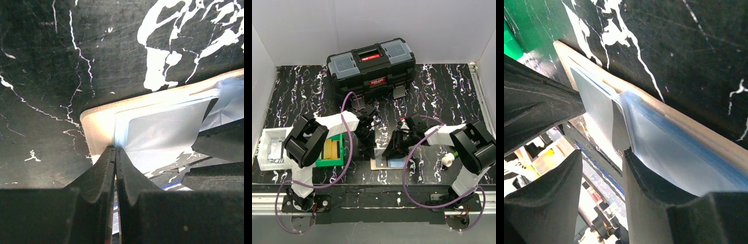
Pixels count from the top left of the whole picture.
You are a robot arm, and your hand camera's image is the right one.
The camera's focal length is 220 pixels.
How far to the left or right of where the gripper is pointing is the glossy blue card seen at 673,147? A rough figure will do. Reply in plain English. Compared with the fingertips, the glossy blue card seen at 673,147 sits off to the side by 0.03 meters right.
